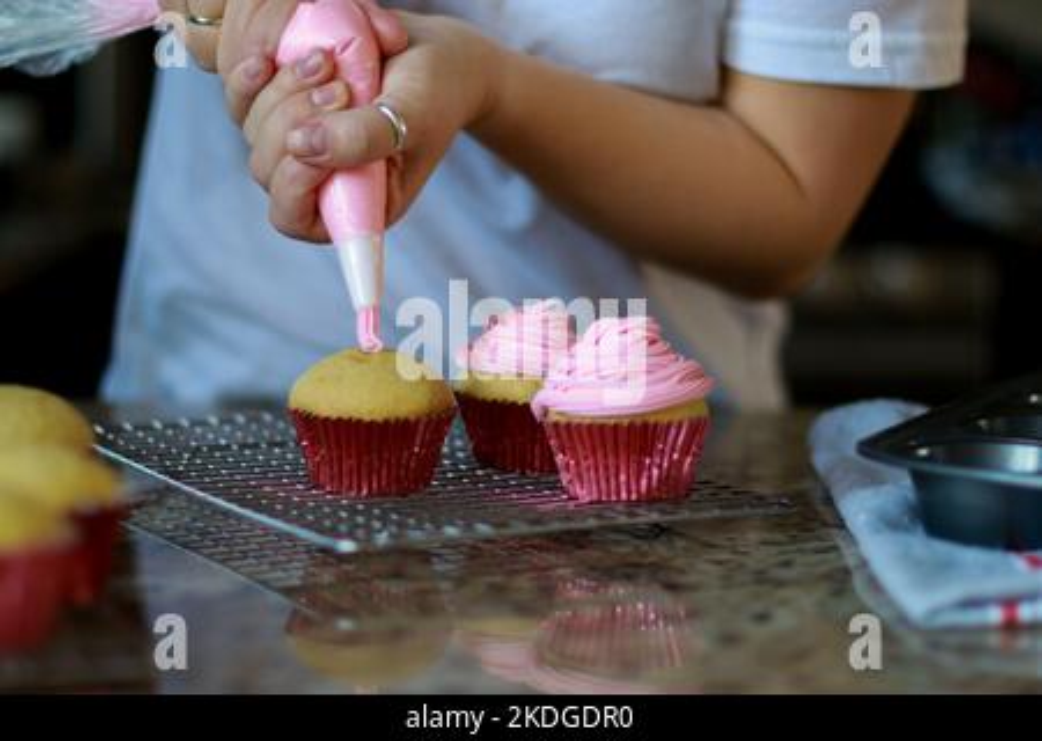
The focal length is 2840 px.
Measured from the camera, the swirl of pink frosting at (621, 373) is 117.6cm away.
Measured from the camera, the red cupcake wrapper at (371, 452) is 117.0cm away.
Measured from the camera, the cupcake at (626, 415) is 116.9cm away.
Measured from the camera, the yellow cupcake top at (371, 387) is 119.4cm away.
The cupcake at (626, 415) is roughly 7.6cm across.
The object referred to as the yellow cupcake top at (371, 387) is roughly 6.5cm long.
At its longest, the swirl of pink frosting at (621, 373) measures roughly 6.8cm.
